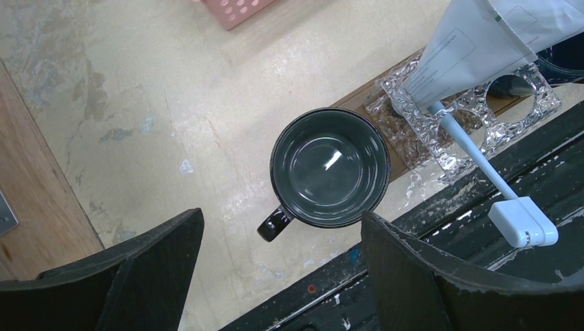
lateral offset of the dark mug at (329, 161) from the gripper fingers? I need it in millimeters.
41 millimeters right

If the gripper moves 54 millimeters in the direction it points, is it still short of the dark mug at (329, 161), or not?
yep

